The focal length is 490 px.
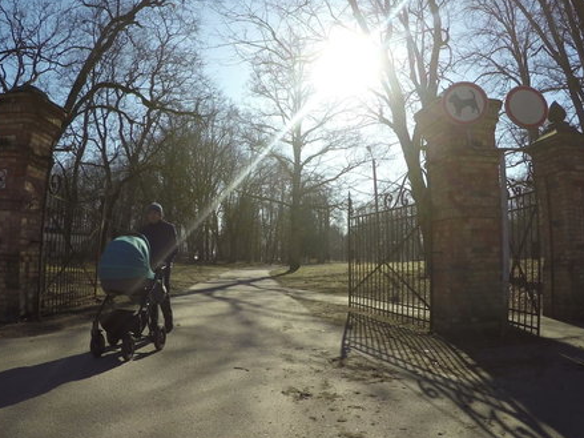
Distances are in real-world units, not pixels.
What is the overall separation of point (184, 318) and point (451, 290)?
4.31 metres

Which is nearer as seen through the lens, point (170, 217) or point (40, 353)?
point (40, 353)

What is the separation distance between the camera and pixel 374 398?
4.27m

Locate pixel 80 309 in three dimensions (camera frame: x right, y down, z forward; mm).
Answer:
(-3913, 1673, 8796)

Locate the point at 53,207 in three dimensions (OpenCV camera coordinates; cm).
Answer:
(-416, -21, 826)

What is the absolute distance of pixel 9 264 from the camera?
22.8 ft

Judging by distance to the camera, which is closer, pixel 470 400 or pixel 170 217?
pixel 470 400

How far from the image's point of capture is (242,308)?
1014 centimetres

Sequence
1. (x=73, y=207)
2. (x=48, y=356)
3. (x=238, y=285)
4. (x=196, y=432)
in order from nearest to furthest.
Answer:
(x=196, y=432) < (x=48, y=356) < (x=73, y=207) < (x=238, y=285)

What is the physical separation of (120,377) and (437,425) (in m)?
2.80

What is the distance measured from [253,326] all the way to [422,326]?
8.64 feet

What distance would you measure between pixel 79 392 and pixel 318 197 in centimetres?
3385

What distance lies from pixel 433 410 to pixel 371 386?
0.74m

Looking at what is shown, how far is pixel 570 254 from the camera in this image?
823 centimetres

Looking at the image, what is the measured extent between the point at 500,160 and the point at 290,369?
4.03 metres

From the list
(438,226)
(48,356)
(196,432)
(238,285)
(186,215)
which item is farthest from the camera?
(186,215)

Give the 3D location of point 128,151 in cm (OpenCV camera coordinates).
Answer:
(-944, -391, 2752)

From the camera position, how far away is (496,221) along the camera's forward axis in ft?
23.1

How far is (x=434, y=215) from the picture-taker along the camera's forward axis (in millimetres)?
7323

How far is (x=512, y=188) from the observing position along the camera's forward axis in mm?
9158

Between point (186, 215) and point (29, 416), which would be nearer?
point (29, 416)

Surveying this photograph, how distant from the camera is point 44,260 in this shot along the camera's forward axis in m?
7.66

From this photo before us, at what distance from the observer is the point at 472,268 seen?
6.87 meters
